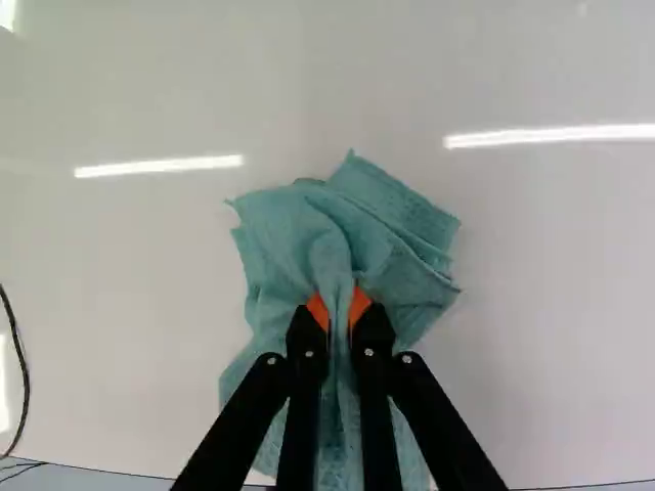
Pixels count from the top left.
pixel [551, 167] distance to camera: 196 mm
the green towel at [298, 230] distance to camera: 178 mm
pixel [488, 478] distance to camera: 77 mm
pixel [253, 310] distance to camera: 198 mm
